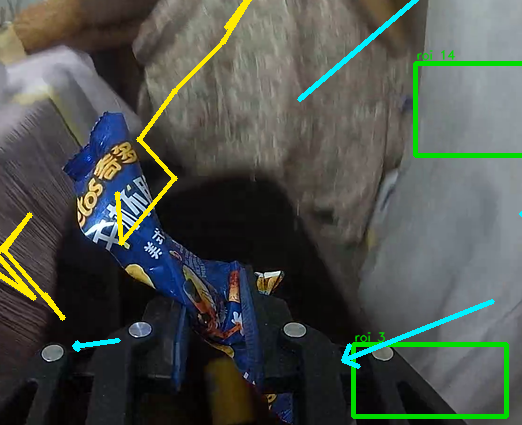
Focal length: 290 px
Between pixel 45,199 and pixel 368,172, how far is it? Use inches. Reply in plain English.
The actual distance between pixel 368,172 and pixel 45,199 is close to 24.0 in.

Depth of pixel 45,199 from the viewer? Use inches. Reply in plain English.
The distance between the lens and pixel 45,199 is 6.7 in.

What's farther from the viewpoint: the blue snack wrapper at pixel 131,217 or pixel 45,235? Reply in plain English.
Of the two, the blue snack wrapper at pixel 131,217 and pixel 45,235, the farther is pixel 45,235.

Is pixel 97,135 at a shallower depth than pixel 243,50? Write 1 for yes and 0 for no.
1

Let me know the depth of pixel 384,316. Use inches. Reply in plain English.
The distance from the camera to pixel 384,316 comes out to 14.3 in.

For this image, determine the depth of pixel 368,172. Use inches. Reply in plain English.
From the lens, pixel 368,172 is about 24.5 in away.

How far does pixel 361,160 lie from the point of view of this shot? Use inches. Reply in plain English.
The distance from the camera to pixel 361,160 is 24.1 in.

